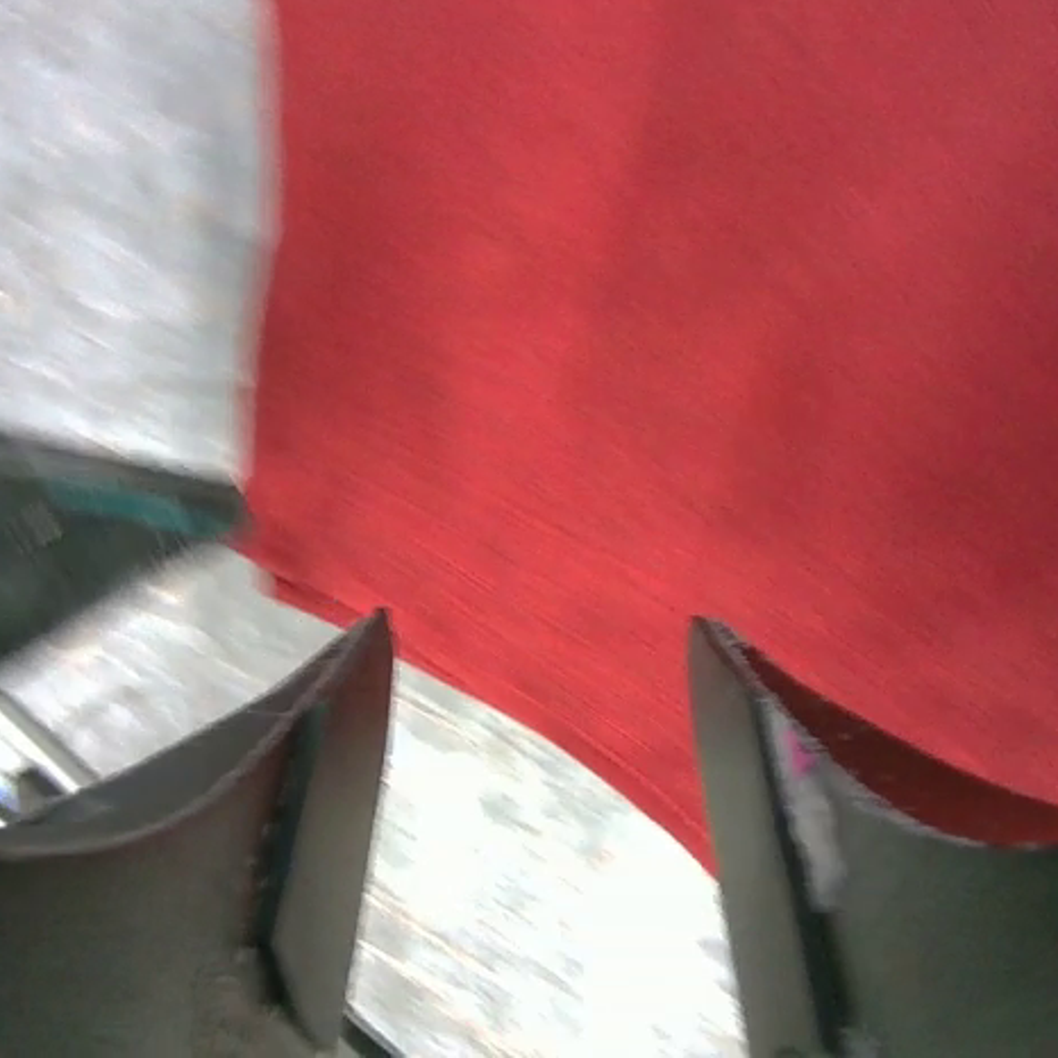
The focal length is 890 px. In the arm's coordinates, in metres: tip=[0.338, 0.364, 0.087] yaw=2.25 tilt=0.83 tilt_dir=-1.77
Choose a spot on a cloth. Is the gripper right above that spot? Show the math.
Cloth: pixel (825, 309)
Where the gripper would land: (721, 537)
Offset right in the picture: about 0.021 m
Offset up in the picture: about 0.052 m
Picture right, in the arm's axes = (cos(yaw), sin(yaw)) = (cos(2.25), sin(2.25)) = (-0.628, 0.778)
Picture up, in the arm's axes = (-sin(yaw), cos(yaw)) = (-0.778, -0.628)
Move = offset right * picture right + offset up * picture up = 0.021 * (-0.628, 0.778) + 0.052 * (-0.778, -0.628) = (-0.054, -0.016) m
New position = tip + move = (0.338, 0.364) + (-0.054, -0.016) = (0.284, 0.348) m
Length of the move = sqrt((-0.054)^2 + (-0.016)^2) = 0.056 m
Lined up (within 0.02 m)? 0.056 >= 0.02, so no
